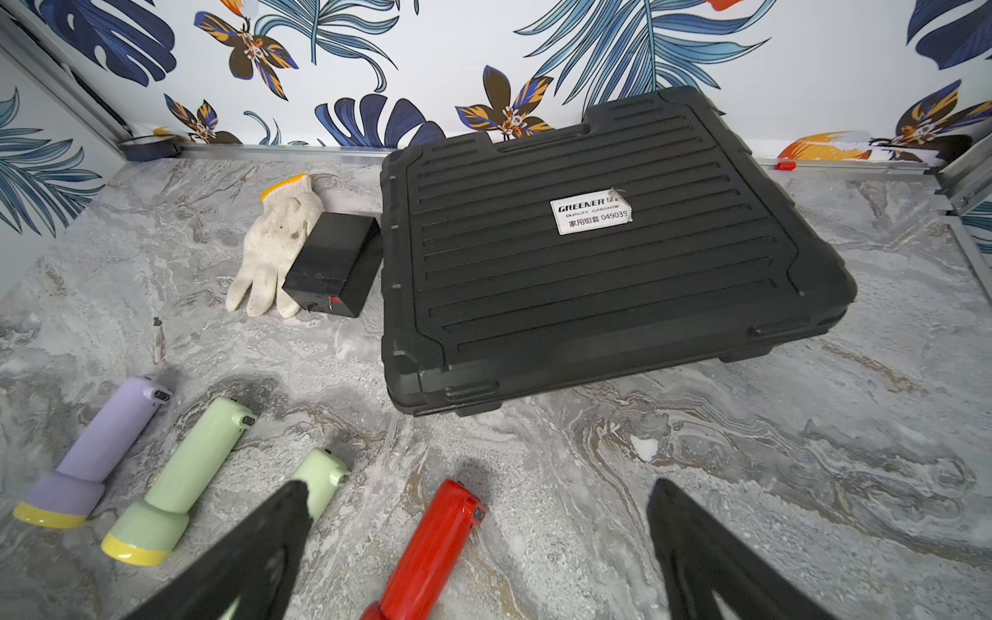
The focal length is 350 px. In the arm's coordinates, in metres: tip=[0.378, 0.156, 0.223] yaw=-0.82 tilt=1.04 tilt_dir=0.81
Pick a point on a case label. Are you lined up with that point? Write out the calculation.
Case label: pixel (597, 210)
Spot straight below the gripper: (509, 528)
Offset right in the image: about 0.092 m
Offset up in the image: about 0.229 m
Image right, in the arm's axes = (cos(yaw), sin(yaw)) = (cos(-0.82), sin(-0.82)) = (0.682, -0.731)
Image up, in the arm's axes = (-sin(yaw), cos(yaw)) = (0.731, 0.682)
Move = offset right * image right + offset up * image up = 0.092 * (0.682, -0.731) + 0.229 * (0.731, 0.682) = (0.230, 0.089) m
Goal = tip + move = (0.378, 0.156) + (0.230, 0.089) = (0.608, 0.245) m
Length of the move = sqrt(0.230^2 + 0.089^2) = 0.247 m
Lined up (within 0.02 m)? 0.247 >= 0.02, so no
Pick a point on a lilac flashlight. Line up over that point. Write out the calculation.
Lilac flashlight: pixel (139, 399)
Spot straight below the gripper: (509, 528)
Offset right in the image: about -0.352 m
Offset up in the image: about 0.097 m
Image right, in the arm's axes = (cos(yaw), sin(yaw)) = (cos(-0.82), sin(-0.82)) = (0.682, -0.731)
Image up, in the arm's axes = (-sin(yaw), cos(yaw)) = (0.731, 0.682)
Move = offset right * image right + offset up * image up = -0.352 * (0.682, -0.731) + 0.097 * (0.731, 0.682) = (-0.169, 0.323) m
Goal = tip + move = (0.378, 0.156) + (-0.169, 0.323) = (0.209, 0.479) m
Length of the move = sqrt((-0.169)^2 + 0.323^2) = 0.365 m
Lined up before the move (within 0.02 m)? 0.365 >= 0.02, so no
